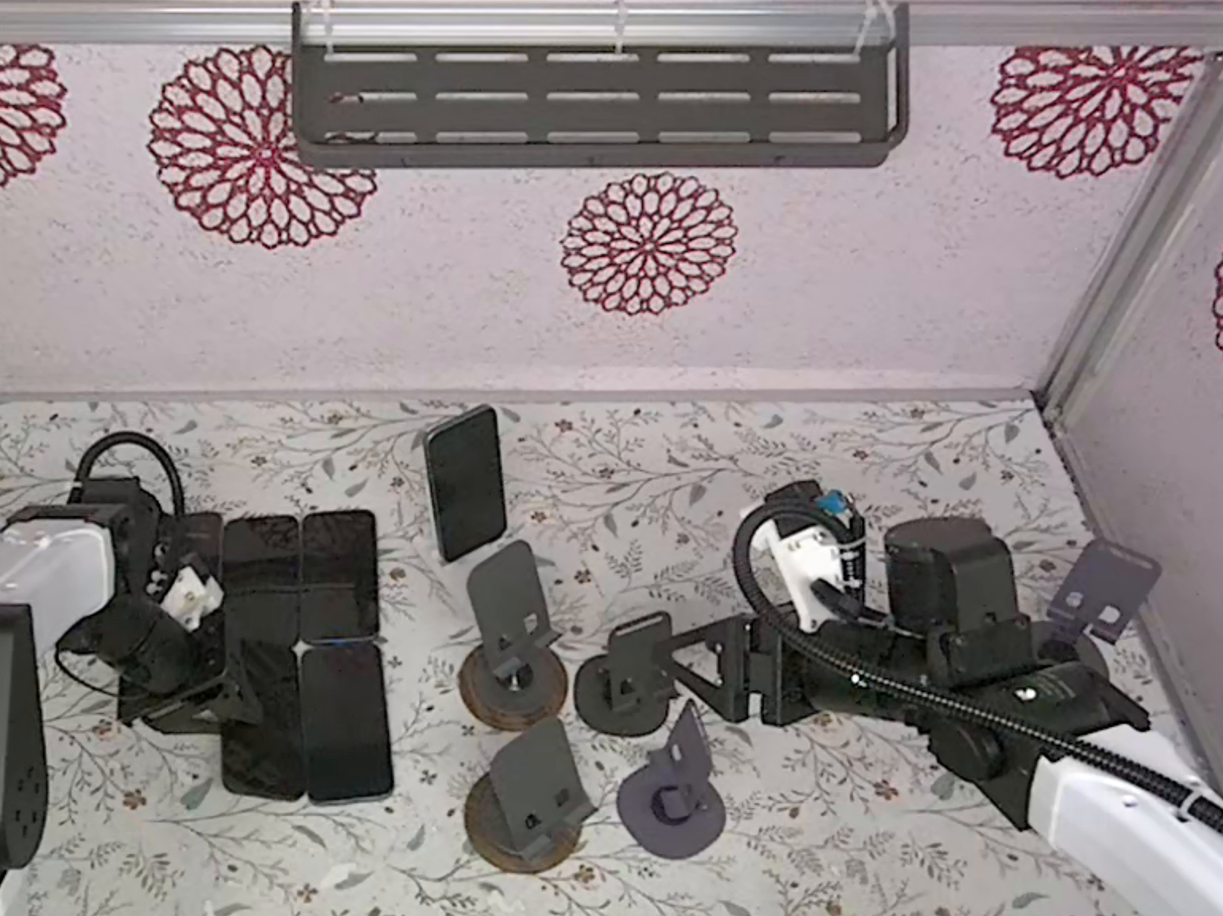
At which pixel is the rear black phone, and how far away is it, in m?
(464, 461), 1.005 m
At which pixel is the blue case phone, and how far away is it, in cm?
(337, 567), 110.1 cm
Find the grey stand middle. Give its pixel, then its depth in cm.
(628, 691), 96.3 cm
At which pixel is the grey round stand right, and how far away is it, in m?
(1098, 594), 0.982 m
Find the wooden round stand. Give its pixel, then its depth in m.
(528, 810), 0.875 m
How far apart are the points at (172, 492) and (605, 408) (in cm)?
48.3
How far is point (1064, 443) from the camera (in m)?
1.27
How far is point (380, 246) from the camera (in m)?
1.15
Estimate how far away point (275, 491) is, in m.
1.17
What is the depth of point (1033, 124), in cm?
105.3
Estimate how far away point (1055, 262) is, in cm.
116.7
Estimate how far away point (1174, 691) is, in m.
1.07
